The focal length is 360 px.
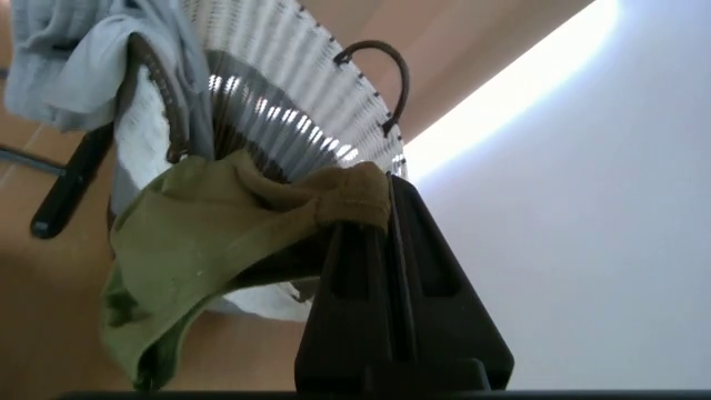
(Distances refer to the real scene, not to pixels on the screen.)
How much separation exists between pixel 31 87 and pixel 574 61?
0.871 metres

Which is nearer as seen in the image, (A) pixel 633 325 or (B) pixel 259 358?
(A) pixel 633 325

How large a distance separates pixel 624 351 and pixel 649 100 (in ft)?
1.327

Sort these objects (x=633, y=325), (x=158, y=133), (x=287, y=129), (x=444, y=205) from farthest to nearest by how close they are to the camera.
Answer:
(x=444, y=205) > (x=287, y=129) > (x=633, y=325) > (x=158, y=133)

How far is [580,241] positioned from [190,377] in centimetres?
71.7

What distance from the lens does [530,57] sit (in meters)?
0.794

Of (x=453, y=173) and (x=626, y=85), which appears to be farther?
(x=453, y=173)

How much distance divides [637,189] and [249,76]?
2.231ft

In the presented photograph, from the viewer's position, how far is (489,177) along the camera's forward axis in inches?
31.18

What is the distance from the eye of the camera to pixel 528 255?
2.204 ft

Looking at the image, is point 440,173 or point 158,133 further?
point 440,173

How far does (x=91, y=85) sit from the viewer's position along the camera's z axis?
326mm

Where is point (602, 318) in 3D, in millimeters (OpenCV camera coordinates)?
(394, 183, 559)

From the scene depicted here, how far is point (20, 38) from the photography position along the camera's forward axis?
1.053 feet

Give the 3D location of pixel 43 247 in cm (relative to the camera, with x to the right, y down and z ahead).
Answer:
(-49.1, 7.3, 57.1)

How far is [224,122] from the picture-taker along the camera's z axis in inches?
27.89

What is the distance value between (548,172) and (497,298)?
260 mm

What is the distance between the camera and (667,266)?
1.703 ft

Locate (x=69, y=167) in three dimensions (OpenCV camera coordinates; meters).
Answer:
(-0.487, -0.060, 0.619)

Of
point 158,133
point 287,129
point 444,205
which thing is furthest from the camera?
point 444,205

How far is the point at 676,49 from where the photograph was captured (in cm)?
58.1

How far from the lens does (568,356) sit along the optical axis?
1.897 feet

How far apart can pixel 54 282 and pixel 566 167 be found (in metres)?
0.892
